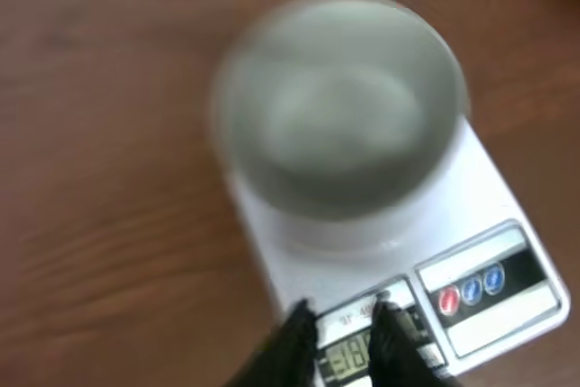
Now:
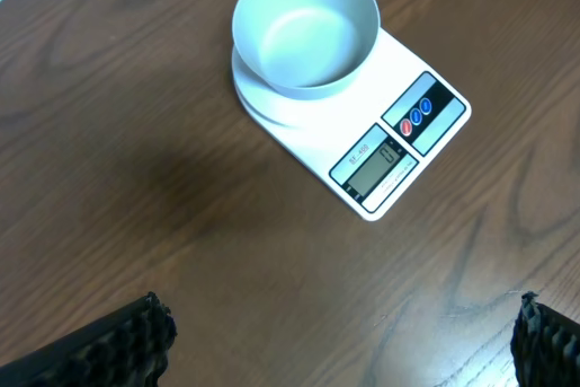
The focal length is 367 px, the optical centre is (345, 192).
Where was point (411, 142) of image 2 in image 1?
[447, 327]
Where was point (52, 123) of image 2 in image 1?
[29, 105]
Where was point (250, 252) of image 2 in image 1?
[161, 378]
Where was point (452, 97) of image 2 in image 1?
[542, 279]
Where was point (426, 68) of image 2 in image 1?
[517, 216]
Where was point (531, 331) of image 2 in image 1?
on the gripper
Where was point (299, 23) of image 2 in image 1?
[348, 85]
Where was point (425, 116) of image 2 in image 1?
[487, 295]
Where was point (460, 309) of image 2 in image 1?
out of view
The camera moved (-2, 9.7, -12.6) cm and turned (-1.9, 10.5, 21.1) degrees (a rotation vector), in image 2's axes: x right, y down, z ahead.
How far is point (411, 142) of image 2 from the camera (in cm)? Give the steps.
Match in image 1: (447, 327)
Lens distortion: small
Corrected for the turn = (447, 327) rotated by (1.9, -10.5, -21.1) degrees = (415, 277)
Disparity in y = 277 - 142 = 135 px
Pixels from centre = 277 - 192 = 85 px
Depth = (focal length · move down - pixels from centre · move ahead) / disparity = (367 · 9.7 - 85 · (-12.6)) / 135 = (3559.9 - (-1071)) / 135 = 4630.9 / 135 = 34.3 cm
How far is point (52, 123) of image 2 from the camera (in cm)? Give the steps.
Match in image 1: (29, 105)
Lens distortion: small
Corrected for the turn = (29, 105) rotated by (1.9, -10.5, -21.1) degrees = (-129, 233)
Disparity in x = -129 - 52 = -181 px
Pixels from centre = -129 - 345 = -474 px
Depth = (focal length · move right - pixels from centre · move ahead) / disparity = (367 · (-2) - (-474) · (-12.6)) / (-181) = (-734 - 5972.4) / (-181) = -6706.4 / (-181) = 37.1 cm
